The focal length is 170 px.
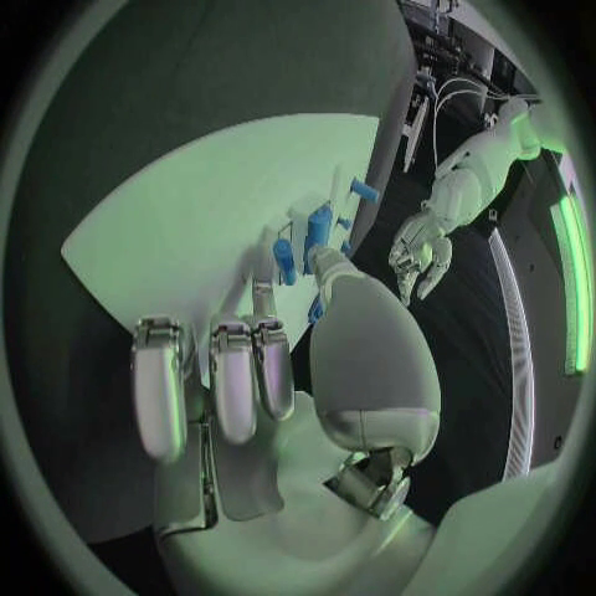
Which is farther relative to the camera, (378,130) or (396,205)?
(396,205)

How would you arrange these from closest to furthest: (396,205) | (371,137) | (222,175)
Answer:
(222,175) → (371,137) → (396,205)

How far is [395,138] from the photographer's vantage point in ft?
1.220

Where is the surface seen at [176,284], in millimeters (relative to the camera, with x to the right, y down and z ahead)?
(-70, -5, 86)

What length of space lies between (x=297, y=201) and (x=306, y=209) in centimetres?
1.0

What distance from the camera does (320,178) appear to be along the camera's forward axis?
162 mm

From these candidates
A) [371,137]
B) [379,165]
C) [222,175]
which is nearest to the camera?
[222,175]

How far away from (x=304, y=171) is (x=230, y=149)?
0.263 ft

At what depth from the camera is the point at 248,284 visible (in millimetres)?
148

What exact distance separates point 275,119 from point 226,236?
0.072 meters

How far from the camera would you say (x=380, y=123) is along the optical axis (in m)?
0.227

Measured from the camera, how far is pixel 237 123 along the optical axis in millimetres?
73

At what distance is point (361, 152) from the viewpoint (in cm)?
21.4

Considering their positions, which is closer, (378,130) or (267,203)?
(267,203)

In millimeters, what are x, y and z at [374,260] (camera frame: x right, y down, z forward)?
(528, -188, 1004)

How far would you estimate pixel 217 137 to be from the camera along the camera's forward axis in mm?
68

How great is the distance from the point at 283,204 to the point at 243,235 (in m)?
0.044

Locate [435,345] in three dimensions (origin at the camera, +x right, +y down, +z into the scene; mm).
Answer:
(885, 248, 802)

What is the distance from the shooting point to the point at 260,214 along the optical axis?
0.120 m

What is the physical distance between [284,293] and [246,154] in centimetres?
15.0

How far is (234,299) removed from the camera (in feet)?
0.457

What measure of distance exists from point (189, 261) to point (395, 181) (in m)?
1.944

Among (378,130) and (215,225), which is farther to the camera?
(378,130)
